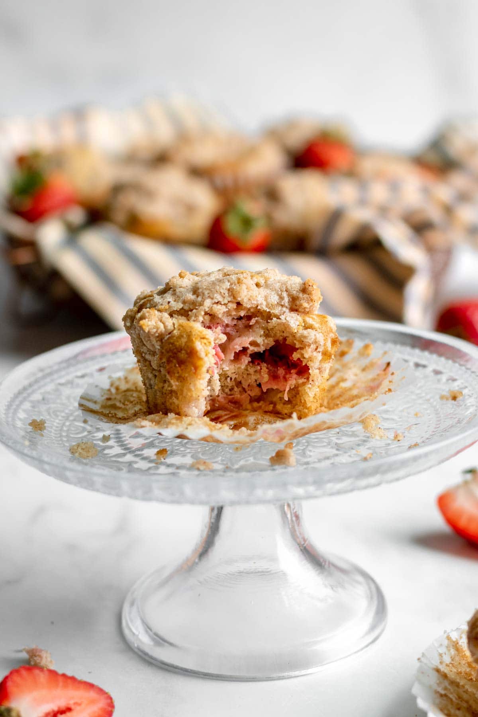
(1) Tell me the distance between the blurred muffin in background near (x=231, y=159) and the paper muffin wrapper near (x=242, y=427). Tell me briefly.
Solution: I get 43.3 centimeters.
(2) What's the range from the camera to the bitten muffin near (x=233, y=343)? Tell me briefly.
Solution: Depth: 45.8 centimeters.
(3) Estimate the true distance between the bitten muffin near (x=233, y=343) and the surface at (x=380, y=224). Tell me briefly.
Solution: That's roughly 28.1 centimeters.
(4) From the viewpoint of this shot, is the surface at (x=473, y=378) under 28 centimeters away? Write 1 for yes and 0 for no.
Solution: 0
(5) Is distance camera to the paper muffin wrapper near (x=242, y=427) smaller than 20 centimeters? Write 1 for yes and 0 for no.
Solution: 0
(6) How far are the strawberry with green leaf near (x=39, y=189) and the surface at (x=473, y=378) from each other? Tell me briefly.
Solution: Just about 37.6 centimeters.
